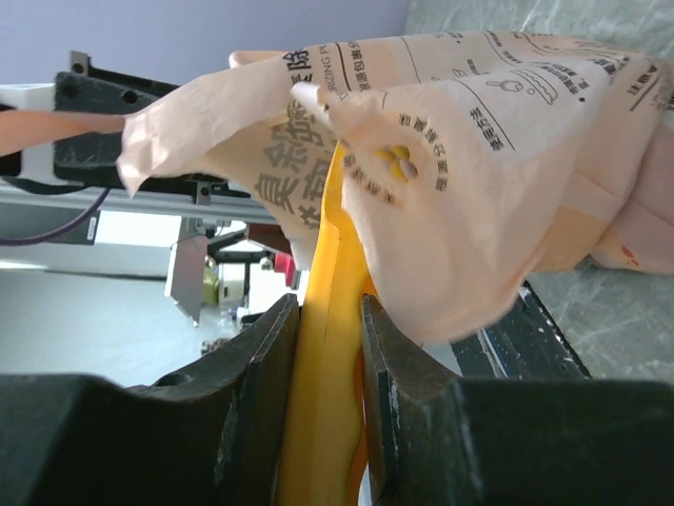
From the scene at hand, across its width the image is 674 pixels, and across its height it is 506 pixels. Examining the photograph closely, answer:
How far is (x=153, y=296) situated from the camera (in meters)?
3.010

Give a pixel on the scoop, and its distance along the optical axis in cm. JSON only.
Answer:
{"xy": [333, 276], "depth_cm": 13.9}

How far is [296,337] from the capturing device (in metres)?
0.130

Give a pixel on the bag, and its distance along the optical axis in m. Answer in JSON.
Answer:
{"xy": [479, 158], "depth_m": 0.133}

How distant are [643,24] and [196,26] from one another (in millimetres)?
589

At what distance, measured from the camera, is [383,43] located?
0.174 meters

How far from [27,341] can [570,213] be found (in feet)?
10.486

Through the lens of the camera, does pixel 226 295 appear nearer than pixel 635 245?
No

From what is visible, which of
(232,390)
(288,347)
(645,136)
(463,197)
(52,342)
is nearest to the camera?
(232,390)

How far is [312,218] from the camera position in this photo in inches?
6.97

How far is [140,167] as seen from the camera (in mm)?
152

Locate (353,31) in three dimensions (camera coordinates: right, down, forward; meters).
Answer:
(0.013, -0.348, 0.652)

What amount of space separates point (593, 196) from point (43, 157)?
0.973ft

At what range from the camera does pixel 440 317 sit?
13.1 cm

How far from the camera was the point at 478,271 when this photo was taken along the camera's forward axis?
13.1 cm

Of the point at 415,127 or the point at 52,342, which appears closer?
the point at 415,127

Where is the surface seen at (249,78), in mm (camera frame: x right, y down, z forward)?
(-36, -65, 155)

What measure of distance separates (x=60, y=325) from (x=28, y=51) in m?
2.611

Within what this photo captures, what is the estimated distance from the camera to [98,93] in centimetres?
23.6
